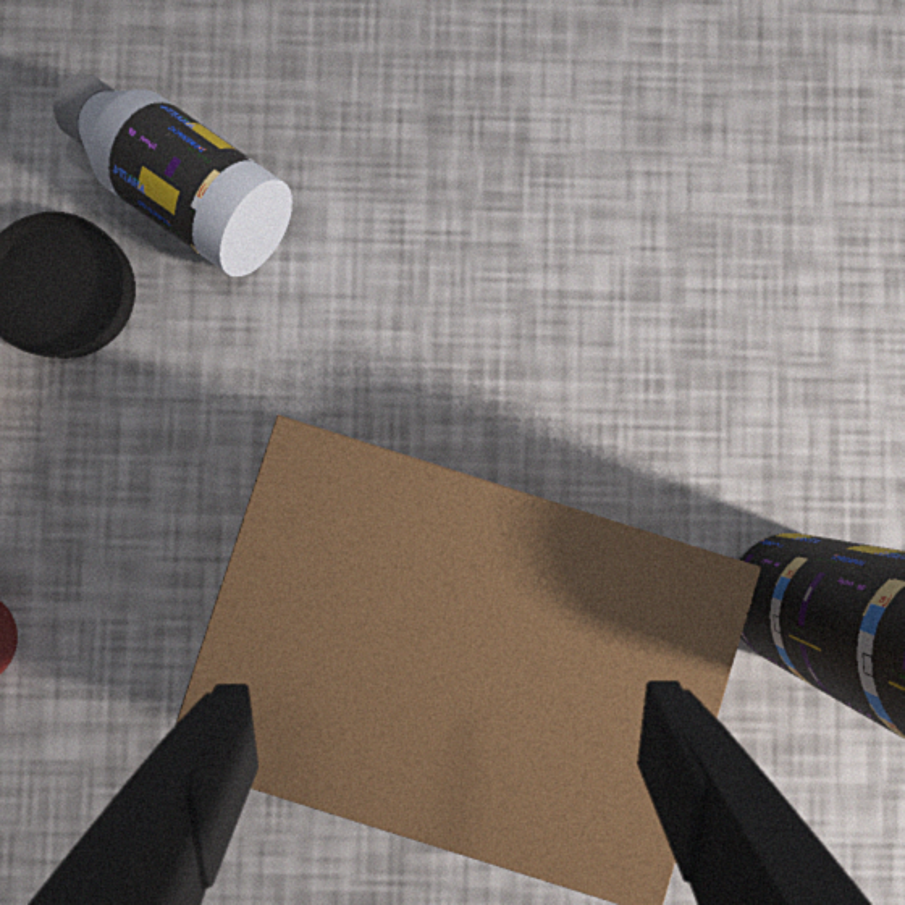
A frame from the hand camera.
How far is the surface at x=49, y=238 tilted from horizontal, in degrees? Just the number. 0
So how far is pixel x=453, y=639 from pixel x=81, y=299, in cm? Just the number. 24.9
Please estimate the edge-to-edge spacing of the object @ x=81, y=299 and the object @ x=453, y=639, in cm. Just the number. 10.8
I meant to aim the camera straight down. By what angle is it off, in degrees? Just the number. 2
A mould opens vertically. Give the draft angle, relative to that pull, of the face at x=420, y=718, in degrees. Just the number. 90
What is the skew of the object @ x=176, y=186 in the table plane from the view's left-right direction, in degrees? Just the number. 35
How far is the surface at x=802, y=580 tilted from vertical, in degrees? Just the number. 0
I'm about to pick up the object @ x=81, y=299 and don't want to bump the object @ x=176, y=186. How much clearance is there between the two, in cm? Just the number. 1.9
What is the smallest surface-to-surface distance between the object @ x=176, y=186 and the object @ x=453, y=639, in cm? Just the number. 7.9
